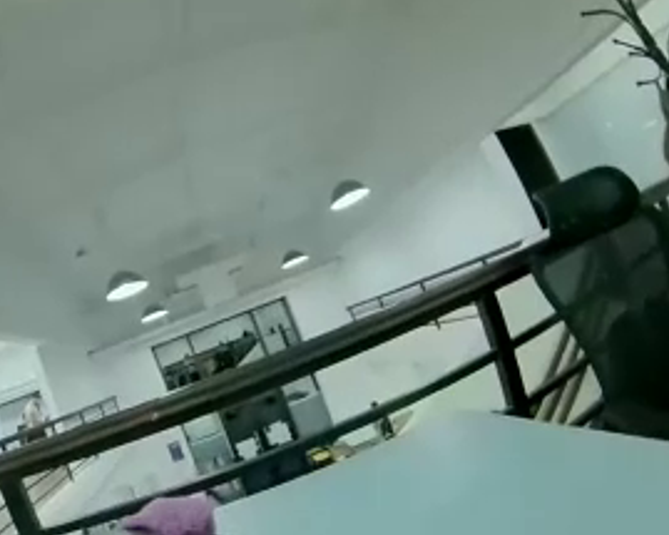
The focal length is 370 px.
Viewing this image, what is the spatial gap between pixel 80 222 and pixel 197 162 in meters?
1.598

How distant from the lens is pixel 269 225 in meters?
6.742

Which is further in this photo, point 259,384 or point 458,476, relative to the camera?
point 259,384

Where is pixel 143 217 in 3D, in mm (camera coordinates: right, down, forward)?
(-2425, -741, 4539)

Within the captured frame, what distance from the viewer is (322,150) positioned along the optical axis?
5.418 meters

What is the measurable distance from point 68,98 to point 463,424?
3.443 m

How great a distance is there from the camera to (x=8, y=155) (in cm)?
248.3

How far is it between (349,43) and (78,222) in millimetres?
3608

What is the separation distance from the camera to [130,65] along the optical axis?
272.7cm

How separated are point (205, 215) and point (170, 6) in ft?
10.467

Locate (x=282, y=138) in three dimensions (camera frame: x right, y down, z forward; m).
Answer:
(-0.575, -1.613, 4.753)

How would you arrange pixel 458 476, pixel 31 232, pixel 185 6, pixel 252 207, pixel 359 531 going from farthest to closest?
1. pixel 252 207
2. pixel 31 232
3. pixel 185 6
4. pixel 458 476
5. pixel 359 531

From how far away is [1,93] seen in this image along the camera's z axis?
2.029 meters

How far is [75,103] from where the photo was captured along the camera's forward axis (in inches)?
103.25

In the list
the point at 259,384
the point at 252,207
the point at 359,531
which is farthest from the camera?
the point at 252,207

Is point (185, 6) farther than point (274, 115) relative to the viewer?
No

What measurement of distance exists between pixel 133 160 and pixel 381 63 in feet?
9.737

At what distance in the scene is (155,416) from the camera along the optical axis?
75.4 centimetres

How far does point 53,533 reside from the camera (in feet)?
1.965

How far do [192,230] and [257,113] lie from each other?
218.4cm

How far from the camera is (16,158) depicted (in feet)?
8.390

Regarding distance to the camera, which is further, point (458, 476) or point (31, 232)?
point (31, 232)

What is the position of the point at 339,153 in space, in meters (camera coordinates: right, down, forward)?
(0.117, -1.633, 5.677)
